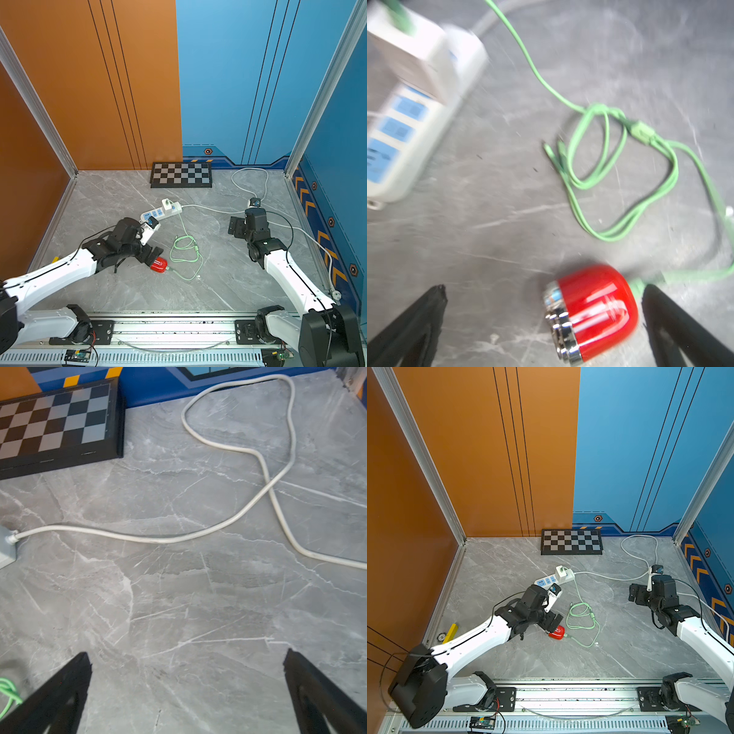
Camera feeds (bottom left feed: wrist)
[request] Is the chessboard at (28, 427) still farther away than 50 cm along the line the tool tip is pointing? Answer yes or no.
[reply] No
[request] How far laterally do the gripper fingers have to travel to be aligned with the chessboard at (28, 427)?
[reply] Close to 27.7 cm to the left.
